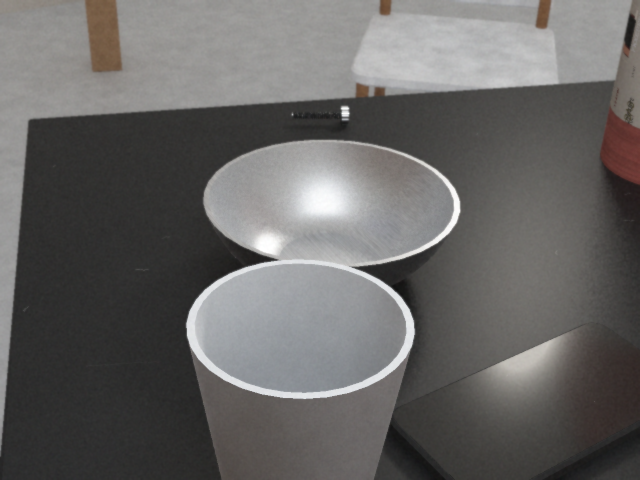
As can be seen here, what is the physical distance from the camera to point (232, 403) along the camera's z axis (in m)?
0.33

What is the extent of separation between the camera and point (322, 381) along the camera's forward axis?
1.333ft

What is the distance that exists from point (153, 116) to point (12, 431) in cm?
34.7

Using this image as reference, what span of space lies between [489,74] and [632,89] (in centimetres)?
137.4

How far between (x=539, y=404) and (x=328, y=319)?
120 mm

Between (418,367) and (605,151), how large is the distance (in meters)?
0.28

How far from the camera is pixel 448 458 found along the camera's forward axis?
0.41 metres

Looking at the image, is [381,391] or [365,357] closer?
[381,391]

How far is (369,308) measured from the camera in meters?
0.38

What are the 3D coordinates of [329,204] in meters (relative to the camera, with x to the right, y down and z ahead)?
(0.006, -0.022, 0.587)

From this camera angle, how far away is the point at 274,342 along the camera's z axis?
0.40 meters

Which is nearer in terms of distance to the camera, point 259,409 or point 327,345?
point 259,409

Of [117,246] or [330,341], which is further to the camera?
[117,246]

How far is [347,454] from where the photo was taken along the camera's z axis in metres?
0.34

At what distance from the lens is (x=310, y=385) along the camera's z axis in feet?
1.34

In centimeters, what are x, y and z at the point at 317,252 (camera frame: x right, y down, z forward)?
(-0.2, 0.7, 55.6)

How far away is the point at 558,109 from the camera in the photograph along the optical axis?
2.478 feet
